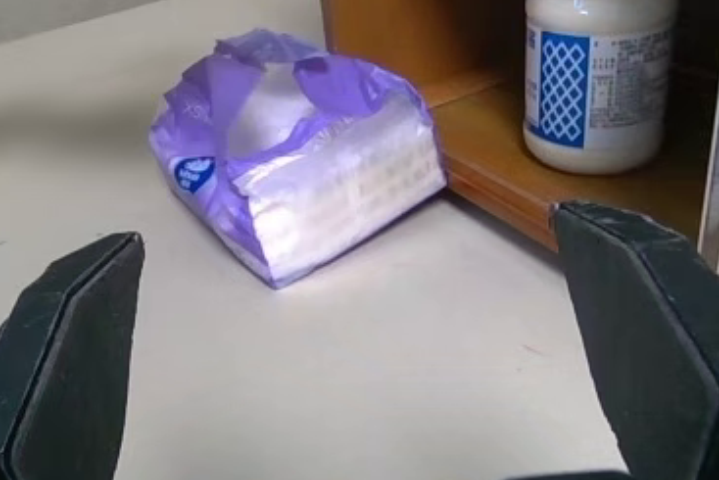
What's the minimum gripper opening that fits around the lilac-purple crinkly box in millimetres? 94 millimeters
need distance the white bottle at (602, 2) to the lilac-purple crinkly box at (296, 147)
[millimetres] 114 millimeters
